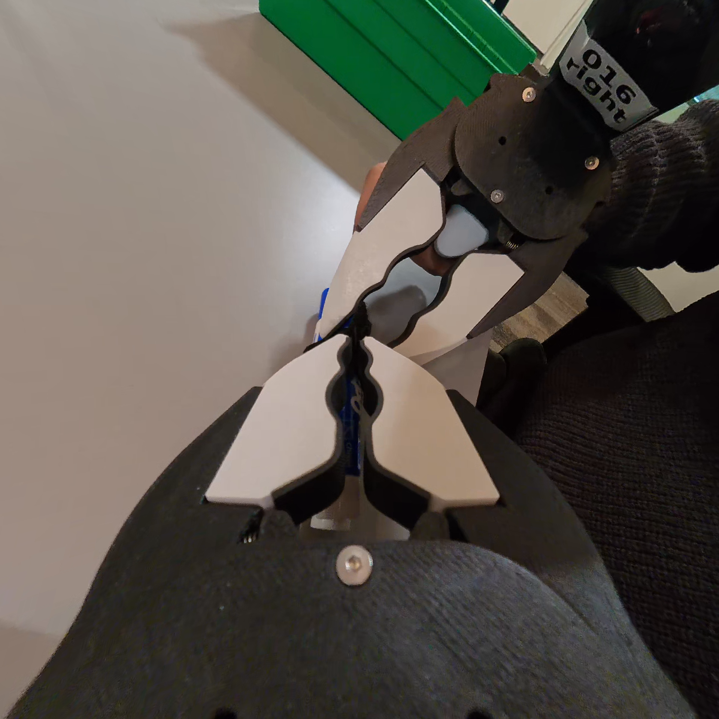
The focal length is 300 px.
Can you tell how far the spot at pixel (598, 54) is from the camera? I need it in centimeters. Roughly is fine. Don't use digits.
Ten centimetres.
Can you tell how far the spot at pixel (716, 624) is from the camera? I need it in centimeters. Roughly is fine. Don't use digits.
Fifteen centimetres.
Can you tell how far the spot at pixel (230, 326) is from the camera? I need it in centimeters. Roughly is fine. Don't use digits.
Eighteen centimetres.
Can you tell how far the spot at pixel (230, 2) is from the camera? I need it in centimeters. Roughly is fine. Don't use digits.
Thirty-two centimetres.
